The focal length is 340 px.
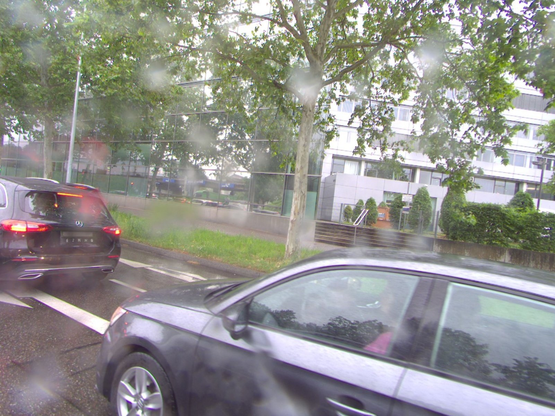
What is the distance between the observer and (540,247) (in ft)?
46.8

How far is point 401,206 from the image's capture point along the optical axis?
23196mm

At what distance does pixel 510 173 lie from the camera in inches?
1789

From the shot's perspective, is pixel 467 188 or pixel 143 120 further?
pixel 143 120

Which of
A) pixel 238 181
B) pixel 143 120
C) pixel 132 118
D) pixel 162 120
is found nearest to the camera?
pixel 162 120

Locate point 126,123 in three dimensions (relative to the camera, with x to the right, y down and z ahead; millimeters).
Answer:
(-7433, -3979, 16999)

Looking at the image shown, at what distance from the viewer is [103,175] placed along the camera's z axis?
153ft

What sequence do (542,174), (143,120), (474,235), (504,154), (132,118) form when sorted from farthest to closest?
1. (542,174)
2. (143,120)
3. (132,118)
4. (474,235)
5. (504,154)

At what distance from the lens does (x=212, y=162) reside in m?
36.4

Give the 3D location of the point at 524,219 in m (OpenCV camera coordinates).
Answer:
(10.56, 0.49, 14.60)

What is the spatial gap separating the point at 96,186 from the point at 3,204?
4630 cm

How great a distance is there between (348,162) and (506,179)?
21319mm

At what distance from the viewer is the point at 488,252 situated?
14973 millimetres

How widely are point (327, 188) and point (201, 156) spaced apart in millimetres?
15631

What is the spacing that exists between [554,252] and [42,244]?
57.7 feet

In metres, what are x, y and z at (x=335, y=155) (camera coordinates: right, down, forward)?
(7.49, -6.50, 43.92)

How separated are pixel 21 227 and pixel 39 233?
0.78ft

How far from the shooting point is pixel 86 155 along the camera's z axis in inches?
1844

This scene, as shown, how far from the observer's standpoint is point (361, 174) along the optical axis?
44.6m

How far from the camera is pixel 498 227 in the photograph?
590 inches

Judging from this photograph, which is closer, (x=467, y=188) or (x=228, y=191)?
(x=467, y=188)

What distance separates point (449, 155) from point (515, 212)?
786cm
